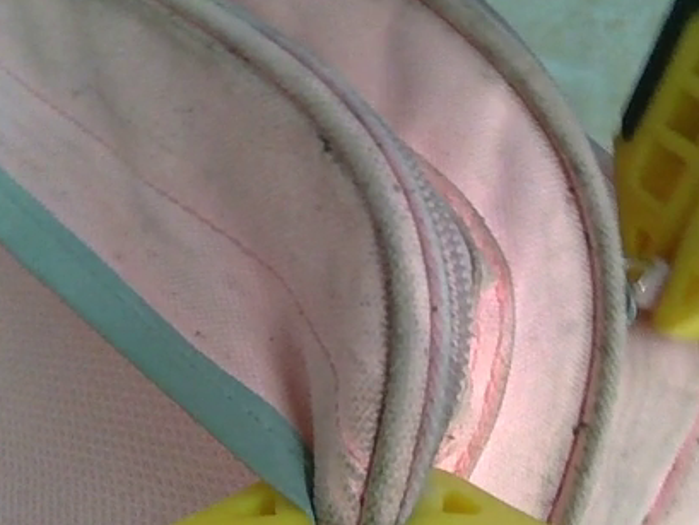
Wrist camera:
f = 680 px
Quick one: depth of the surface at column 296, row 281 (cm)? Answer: Approx. 9 centimeters.
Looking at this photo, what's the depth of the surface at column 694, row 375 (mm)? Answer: Approx. 148 millimeters.
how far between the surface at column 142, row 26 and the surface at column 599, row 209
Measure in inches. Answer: Approx. 3 inches.
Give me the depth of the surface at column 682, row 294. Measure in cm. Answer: Approx. 13 centimeters.
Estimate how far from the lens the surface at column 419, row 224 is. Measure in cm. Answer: Approx. 9 centimeters.
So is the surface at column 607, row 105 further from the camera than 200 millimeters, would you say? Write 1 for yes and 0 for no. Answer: 1
